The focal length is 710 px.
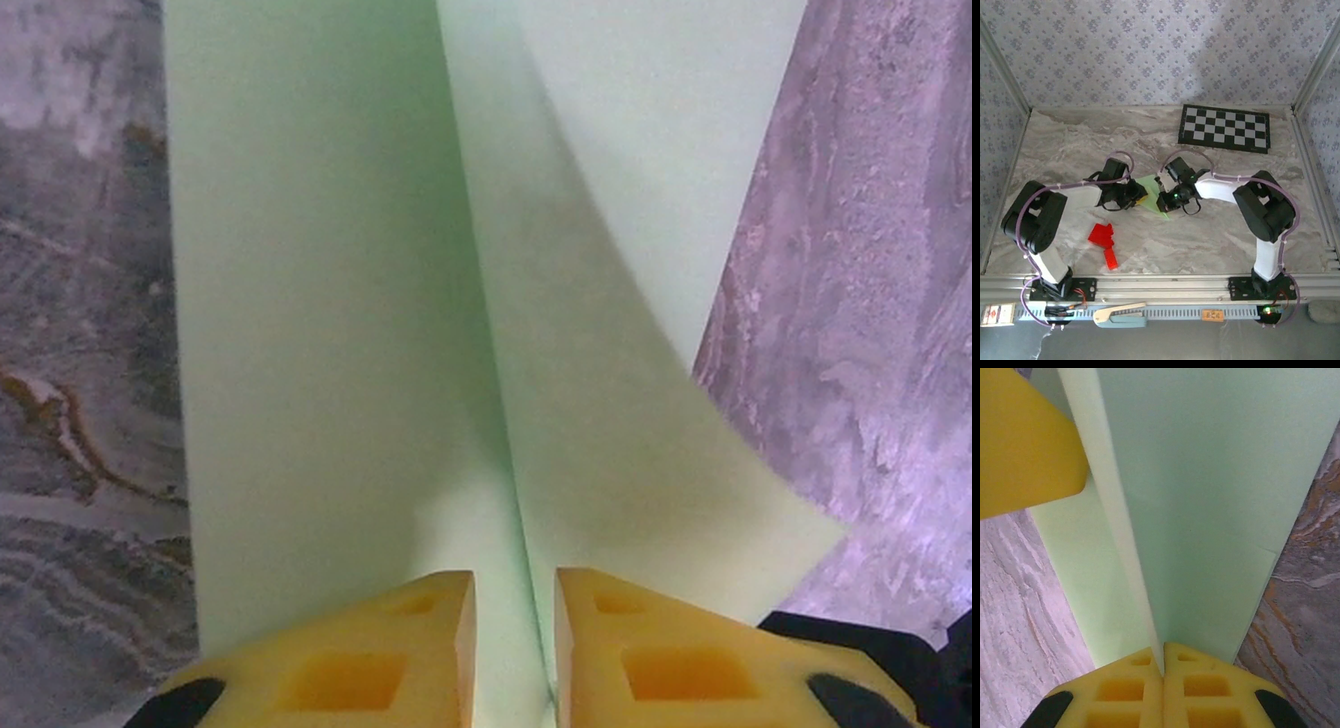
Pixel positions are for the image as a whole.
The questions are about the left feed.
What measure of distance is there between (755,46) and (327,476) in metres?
0.094

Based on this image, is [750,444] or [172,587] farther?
[750,444]

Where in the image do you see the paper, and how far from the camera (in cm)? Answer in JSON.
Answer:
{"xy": [333, 271], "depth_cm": 7.6}

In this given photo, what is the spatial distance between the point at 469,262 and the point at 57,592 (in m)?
0.056

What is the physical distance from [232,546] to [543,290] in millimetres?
49

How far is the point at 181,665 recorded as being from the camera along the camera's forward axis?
0.282 feet

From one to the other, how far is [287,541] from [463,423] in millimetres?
27

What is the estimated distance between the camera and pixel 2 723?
7.4 centimetres

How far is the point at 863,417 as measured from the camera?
0.739 ft

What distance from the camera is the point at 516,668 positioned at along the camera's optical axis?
0.127 meters

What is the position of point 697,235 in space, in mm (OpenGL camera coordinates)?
(37, 22, -121)

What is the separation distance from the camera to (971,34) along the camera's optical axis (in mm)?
166

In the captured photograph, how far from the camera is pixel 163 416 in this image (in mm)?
72

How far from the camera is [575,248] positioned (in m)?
0.094

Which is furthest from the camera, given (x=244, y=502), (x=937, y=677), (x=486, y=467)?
(x=937, y=677)

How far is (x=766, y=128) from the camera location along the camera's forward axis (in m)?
0.123

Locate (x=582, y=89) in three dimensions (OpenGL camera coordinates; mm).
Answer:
(12, 36, -90)

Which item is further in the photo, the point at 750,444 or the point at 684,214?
the point at 750,444
